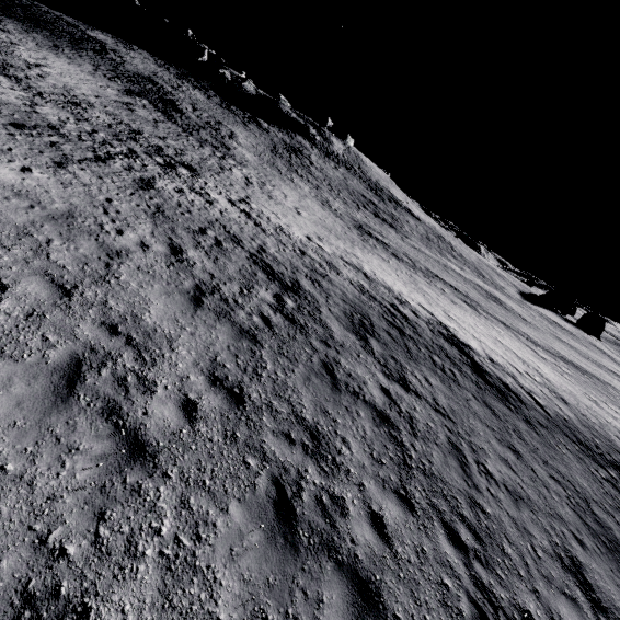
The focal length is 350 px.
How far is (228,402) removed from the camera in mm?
7064

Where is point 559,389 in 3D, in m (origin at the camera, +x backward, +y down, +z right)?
(-19.07, 4.38, 13.77)

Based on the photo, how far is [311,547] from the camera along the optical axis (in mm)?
5577

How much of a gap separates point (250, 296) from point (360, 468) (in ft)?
19.6

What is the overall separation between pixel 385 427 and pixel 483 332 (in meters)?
17.1

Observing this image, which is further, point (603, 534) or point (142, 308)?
point (603, 534)

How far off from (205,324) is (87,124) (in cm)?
1789

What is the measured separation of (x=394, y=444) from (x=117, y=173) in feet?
47.5

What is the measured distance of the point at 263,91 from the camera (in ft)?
259

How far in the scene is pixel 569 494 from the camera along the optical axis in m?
10.4

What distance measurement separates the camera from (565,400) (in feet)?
58.3

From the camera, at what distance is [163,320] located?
8.05 metres

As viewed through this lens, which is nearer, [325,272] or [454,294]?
[325,272]

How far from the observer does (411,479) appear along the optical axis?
7.83 m

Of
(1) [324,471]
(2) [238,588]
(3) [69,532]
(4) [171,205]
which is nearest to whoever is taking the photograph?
(3) [69,532]

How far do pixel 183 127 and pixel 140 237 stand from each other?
3011 cm

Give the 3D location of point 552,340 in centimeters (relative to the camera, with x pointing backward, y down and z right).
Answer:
(-3900, 339, 2742)

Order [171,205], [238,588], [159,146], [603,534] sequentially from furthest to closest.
[159,146] → [171,205] → [603,534] → [238,588]

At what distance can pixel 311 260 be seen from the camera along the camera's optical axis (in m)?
17.5

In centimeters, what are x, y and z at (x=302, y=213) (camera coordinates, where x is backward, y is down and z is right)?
(-2930, -812, -58)

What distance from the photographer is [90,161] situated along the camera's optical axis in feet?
46.1

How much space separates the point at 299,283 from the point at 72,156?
9.93 m

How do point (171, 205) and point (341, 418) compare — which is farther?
point (171, 205)
